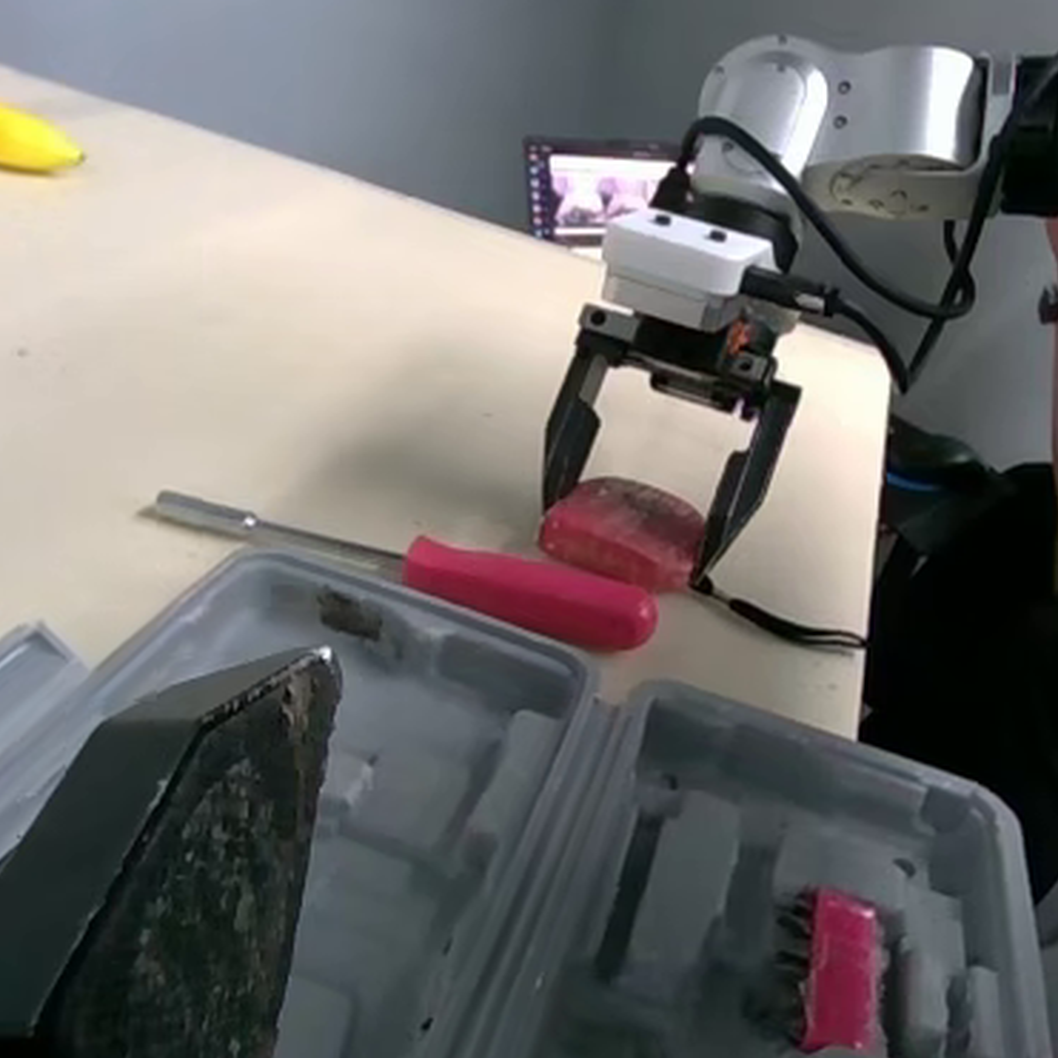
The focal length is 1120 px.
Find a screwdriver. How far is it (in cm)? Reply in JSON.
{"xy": [586, 608], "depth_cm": 36.6}
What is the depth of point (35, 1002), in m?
0.054
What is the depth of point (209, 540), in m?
0.379
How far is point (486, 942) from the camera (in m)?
0.244
